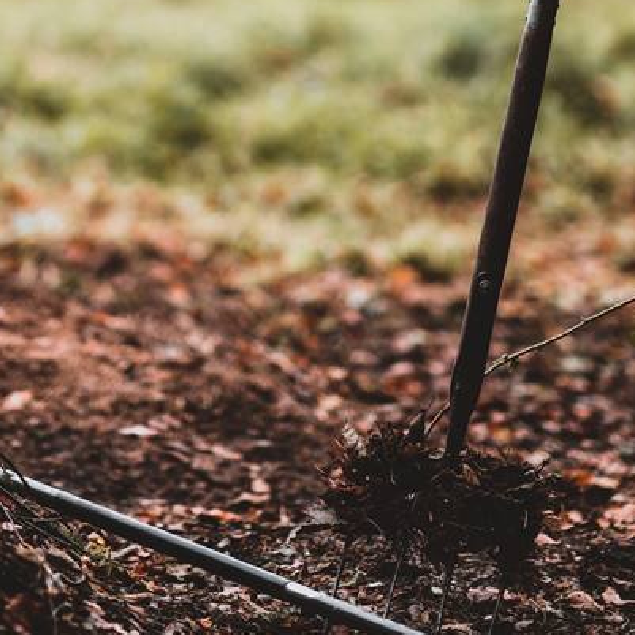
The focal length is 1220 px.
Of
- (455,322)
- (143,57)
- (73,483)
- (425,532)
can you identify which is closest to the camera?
(425,532)

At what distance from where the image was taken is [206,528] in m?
3.81

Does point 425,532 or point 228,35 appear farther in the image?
point 228,35

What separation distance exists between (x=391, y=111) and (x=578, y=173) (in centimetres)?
132

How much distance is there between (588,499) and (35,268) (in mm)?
2716

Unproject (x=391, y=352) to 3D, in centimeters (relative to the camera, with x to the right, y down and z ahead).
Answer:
(32, 15, 533)

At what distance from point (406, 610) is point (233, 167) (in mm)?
4206

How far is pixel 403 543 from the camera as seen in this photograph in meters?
3.17

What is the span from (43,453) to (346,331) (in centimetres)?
178

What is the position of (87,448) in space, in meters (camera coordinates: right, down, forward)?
(-0.78, 0.45, 4.16)

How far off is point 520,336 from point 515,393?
0.57 metres

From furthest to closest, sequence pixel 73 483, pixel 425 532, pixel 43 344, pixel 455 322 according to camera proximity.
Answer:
pixel 455 322 → pixel 43 344 → pixel 73 483 → pixel 425 532

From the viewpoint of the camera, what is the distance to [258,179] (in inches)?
278

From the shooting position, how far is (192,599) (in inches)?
135

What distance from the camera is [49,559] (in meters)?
3.16

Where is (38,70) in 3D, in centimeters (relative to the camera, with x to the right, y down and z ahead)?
(-186, -165, 792)

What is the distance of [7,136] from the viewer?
706 cm

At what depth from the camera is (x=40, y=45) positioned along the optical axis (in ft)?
27.5

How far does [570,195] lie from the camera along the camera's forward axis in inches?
285

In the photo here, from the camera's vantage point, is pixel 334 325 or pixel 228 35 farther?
pixel 228 35

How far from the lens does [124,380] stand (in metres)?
4.64

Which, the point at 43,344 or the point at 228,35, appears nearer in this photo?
the point at 43,344

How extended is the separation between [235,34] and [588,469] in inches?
207
